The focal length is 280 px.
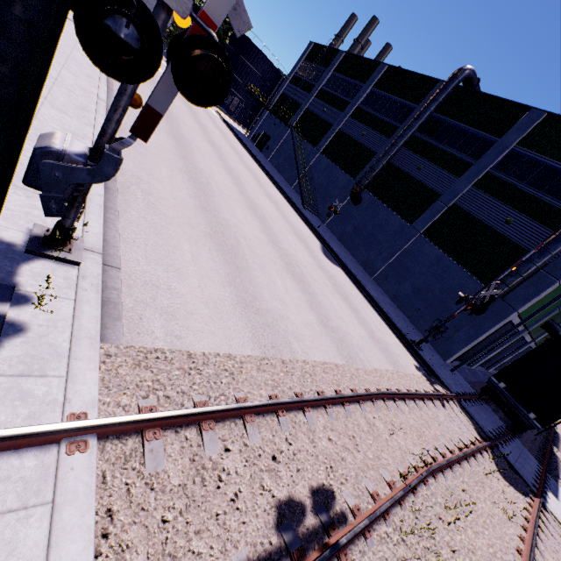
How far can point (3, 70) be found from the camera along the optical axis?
1.85 m

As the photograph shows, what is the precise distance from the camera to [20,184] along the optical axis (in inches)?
199

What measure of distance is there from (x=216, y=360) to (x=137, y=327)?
4.93 feet

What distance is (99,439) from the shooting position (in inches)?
121

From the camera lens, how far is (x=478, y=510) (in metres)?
7.58

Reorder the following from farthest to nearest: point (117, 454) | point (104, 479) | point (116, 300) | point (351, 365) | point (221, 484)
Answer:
1. point (351, 365)
2. point (116, 300)
3. point (221, 484)
4. point (117, 454)
5. point (104, 479)

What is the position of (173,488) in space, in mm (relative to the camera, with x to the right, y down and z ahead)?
(-1227, 2398, 3230)

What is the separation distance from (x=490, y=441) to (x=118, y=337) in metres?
14.3

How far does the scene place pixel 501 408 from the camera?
1525cm

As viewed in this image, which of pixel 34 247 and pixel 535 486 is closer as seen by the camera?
pixel 34 247

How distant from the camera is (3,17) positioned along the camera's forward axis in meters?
1.71

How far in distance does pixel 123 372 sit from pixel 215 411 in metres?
1.40

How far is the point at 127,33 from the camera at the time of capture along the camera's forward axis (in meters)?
2.52

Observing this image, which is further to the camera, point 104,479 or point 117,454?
point 117,454

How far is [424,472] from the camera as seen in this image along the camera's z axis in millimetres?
6680

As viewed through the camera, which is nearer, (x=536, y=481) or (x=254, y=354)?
(x=254, y=354)

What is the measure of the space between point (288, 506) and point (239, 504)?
2.81 ft

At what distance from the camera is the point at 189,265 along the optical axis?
7246mm

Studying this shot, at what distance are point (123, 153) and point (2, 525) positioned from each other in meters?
10.2

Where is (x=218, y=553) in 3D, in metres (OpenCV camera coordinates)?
(-0.68, 2.98, 3.06)

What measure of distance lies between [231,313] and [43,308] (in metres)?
3.77

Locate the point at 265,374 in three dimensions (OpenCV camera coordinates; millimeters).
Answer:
(-320, 1963, 5844)

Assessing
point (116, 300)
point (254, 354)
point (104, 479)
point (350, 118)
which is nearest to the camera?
point (104, 479)
